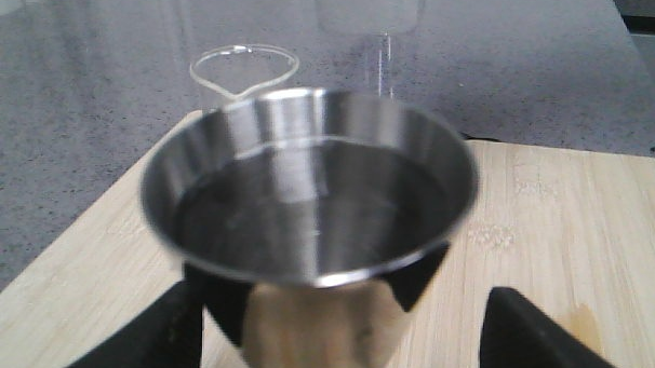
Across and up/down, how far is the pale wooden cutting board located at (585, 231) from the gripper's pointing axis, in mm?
You'd move 108 mm to the right and 37 mm down.
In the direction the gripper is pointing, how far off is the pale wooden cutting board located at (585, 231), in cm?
That'd be 11.4 cm.
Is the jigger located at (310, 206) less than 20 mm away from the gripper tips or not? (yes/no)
No.
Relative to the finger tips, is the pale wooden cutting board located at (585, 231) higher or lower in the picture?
The pale wooden cutting board located at (585, 231) is higher in the picture.
